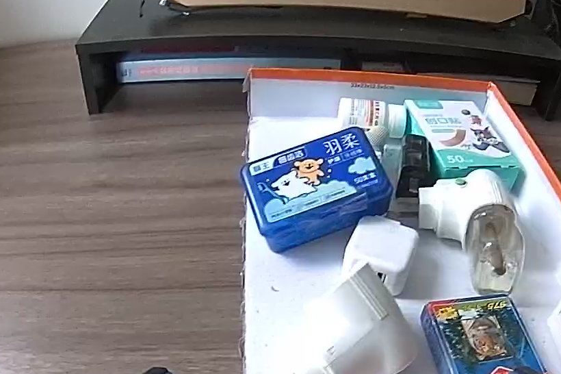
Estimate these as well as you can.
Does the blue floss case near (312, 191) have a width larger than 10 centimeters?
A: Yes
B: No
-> B
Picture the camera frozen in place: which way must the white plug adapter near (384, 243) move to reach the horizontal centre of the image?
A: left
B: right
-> A
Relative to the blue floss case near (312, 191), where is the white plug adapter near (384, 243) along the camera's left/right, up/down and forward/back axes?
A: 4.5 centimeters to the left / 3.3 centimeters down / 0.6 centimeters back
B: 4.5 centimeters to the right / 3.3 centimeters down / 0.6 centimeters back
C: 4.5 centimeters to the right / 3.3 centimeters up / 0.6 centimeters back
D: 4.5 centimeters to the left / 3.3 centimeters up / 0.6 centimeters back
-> B
